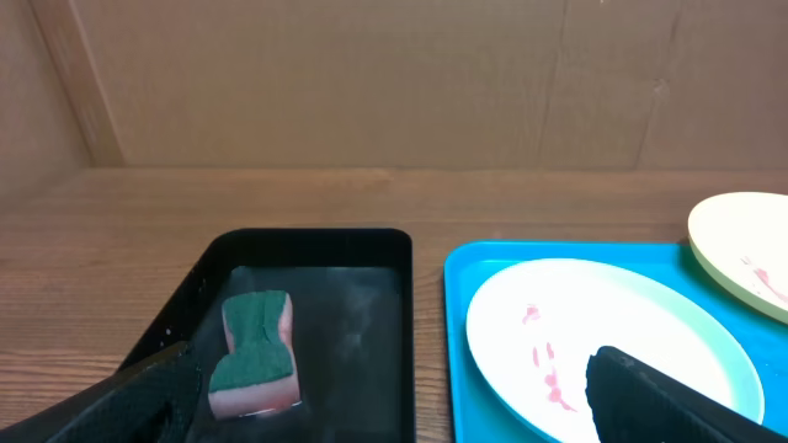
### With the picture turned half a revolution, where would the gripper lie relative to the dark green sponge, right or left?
left

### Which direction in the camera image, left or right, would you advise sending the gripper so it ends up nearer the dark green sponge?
left

